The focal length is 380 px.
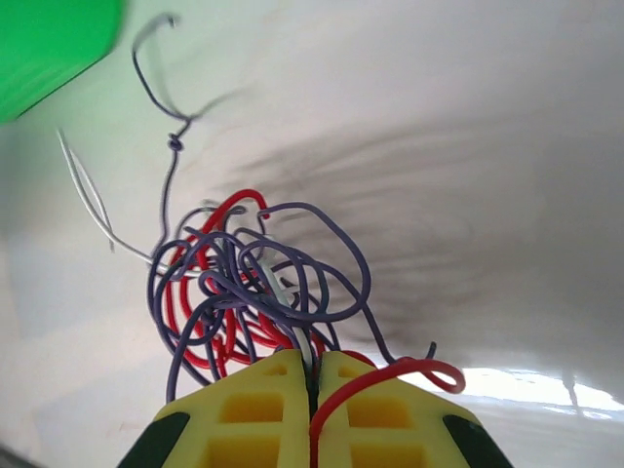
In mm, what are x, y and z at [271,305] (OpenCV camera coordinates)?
(-10, 19, 101)

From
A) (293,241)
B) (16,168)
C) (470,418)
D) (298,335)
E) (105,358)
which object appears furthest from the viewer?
(16,168)

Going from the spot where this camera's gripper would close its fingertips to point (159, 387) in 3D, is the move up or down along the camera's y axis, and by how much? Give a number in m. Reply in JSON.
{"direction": "down", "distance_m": 0.058}

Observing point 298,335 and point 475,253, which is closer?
point 298,335

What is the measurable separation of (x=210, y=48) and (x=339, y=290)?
0.398 feet

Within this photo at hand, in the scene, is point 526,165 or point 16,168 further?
point 16,168

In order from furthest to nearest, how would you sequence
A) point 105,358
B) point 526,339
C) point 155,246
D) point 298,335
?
point 105,358, point 155,246, point 526,339, point 298,335

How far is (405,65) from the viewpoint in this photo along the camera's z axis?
0.123 m

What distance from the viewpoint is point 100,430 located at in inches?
10.89

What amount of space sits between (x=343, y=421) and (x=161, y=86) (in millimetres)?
186

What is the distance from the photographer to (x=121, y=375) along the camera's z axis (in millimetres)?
251

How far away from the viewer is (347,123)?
0.450 feet

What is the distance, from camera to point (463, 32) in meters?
0.113

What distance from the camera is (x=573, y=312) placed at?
105mm

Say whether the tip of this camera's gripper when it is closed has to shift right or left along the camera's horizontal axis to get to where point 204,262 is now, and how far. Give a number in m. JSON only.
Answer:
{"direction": "left", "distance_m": 0.038}

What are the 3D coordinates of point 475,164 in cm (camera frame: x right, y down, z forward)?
(5.0, -2.1, 11.5)

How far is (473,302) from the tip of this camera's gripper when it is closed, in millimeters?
58

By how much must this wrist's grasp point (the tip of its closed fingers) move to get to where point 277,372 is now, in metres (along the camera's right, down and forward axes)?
(-0.008, -0.005, -0.014)

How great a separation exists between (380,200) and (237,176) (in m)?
0.069

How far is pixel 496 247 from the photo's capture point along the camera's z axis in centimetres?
11.4

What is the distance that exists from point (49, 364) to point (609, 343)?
377 mm

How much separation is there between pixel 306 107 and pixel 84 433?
305 millimetres

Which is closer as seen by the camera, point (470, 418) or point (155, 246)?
point (470, 418)

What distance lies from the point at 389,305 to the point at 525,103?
76 millimetres

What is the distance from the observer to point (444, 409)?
2.57 inches

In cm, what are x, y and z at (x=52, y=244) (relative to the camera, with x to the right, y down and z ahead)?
(-19.5, 0.8, 28.7)

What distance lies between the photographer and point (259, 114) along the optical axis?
0.159 metres
